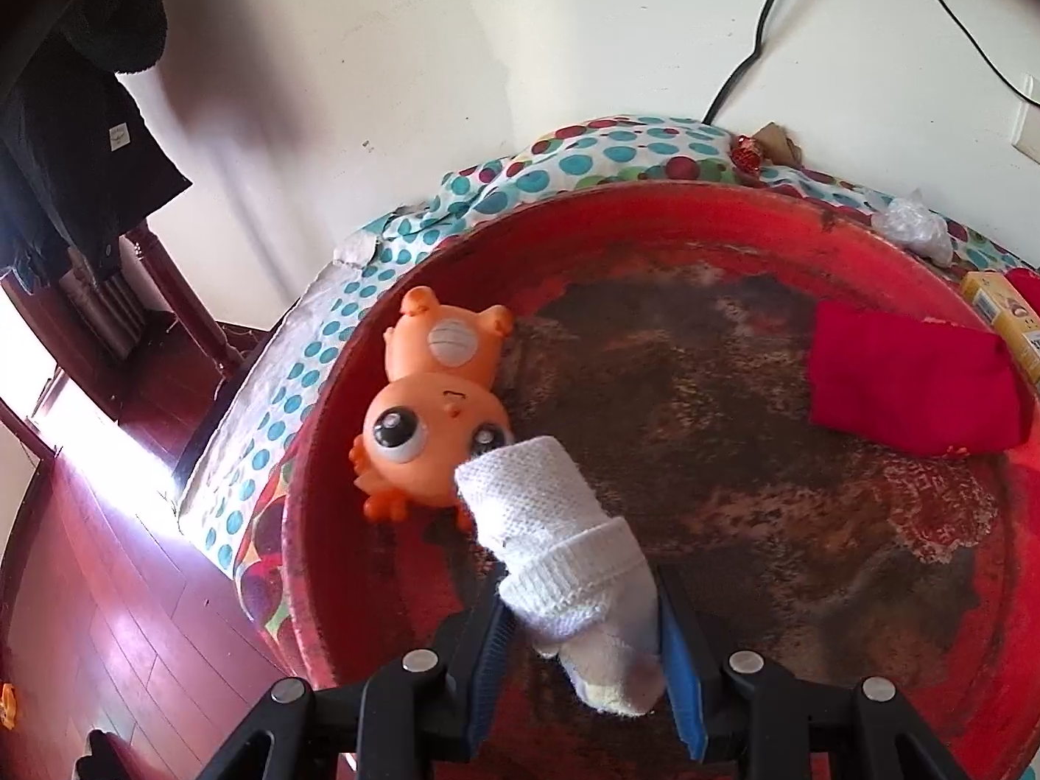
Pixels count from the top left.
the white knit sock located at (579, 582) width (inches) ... 1.3
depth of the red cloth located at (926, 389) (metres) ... 0.148
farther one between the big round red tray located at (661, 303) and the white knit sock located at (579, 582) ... big round red tray
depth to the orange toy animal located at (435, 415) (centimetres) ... 13.3
